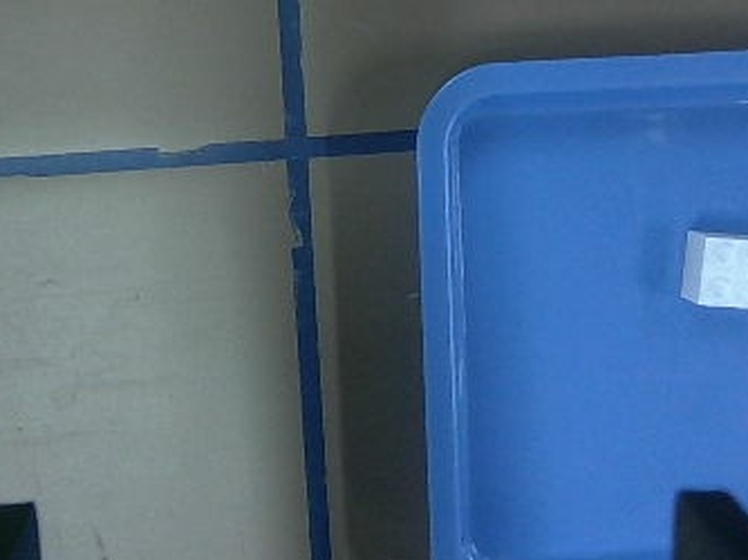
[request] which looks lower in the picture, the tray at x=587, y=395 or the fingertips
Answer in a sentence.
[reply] The fingertips are lower in the picture.
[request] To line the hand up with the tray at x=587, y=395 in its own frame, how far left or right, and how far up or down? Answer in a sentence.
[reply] To center the tray at x=587, y=395 on the tool axis, the gripper moves 138 millimetres right and 99 millimetres down.
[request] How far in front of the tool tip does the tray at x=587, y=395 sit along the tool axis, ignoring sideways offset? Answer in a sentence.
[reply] In the pointing direction, the distance still to close between the jaws and the tray at x=587, y=395 is 329 millimetres.
